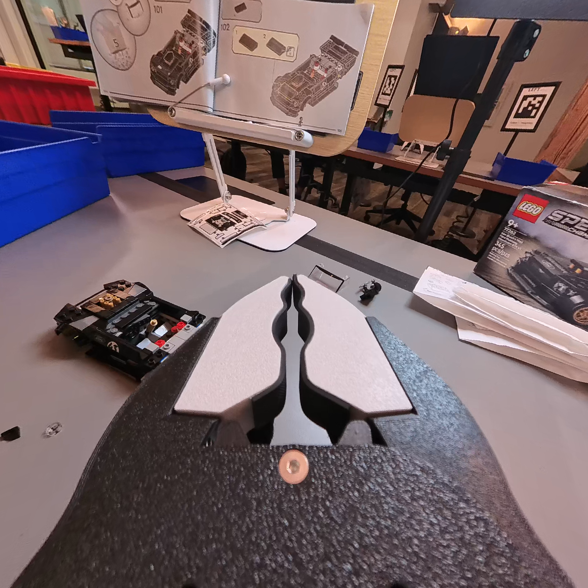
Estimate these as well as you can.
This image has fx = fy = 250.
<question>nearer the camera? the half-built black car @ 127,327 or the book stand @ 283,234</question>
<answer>half-built black car</answer>
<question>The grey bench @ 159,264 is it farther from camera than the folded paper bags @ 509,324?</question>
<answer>Yes</answer>
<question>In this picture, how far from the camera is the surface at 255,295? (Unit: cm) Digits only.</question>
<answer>10.9</answer>
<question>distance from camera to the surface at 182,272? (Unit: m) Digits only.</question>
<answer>0.324</answer>
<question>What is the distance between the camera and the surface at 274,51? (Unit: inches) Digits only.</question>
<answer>12.0</answer>
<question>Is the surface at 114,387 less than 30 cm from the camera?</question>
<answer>Yes</answer>
